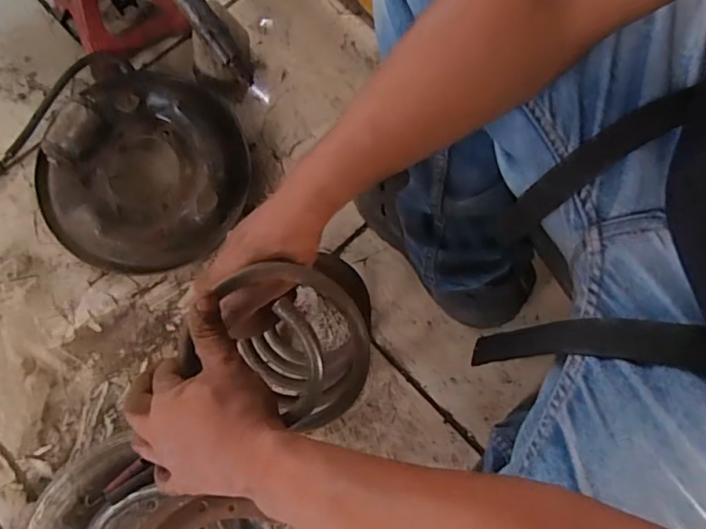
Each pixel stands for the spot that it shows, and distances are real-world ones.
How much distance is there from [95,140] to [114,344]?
0.261 m

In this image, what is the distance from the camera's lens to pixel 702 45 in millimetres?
361

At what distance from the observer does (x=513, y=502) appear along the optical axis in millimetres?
244

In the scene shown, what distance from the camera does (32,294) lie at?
667 mm

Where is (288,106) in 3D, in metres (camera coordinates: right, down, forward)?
(-0.094, -0.230, 0.771)

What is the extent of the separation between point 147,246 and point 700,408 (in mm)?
589

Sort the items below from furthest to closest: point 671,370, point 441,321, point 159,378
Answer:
point 441,321
point 159,378
point 671,370

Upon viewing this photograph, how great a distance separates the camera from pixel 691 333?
0.312 metres

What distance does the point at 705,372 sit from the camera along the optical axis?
312 mm

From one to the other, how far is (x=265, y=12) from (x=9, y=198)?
1.483ft

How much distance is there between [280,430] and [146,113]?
529 mm

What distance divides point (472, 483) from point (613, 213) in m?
0.212

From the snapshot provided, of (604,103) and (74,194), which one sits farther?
(74,194)

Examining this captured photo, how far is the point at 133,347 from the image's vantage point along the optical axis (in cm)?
65.1

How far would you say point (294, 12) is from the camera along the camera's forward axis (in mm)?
807

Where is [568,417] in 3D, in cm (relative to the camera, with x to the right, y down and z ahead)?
(12.9, 9.2, 32.1)

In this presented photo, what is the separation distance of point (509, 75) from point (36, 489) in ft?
2.144

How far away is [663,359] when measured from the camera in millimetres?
317

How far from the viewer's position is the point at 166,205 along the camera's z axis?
0.677m

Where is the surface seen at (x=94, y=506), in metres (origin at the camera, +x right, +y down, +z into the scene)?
(-0.280, 0.262, 0.569)

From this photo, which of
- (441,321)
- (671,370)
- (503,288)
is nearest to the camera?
(671,370)

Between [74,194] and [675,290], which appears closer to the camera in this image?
[675,290]

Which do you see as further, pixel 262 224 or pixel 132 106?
pixel 132 106
